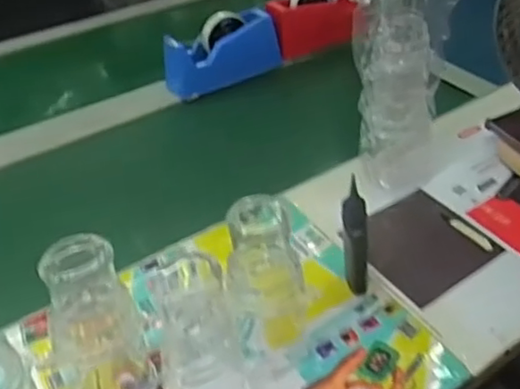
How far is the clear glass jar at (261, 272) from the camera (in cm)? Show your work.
Opposite edges: (244, 197), (282, 348)
Actual size ≈ 14.9 cm
Size in the image = √((282 − 244)² + (348 − 197)²) = 156 px
Focal length ≈ 620 px
Distance from the camera = focal length × actual size / size in the image = 620 × 14.9 / 156 = 59.2 cm
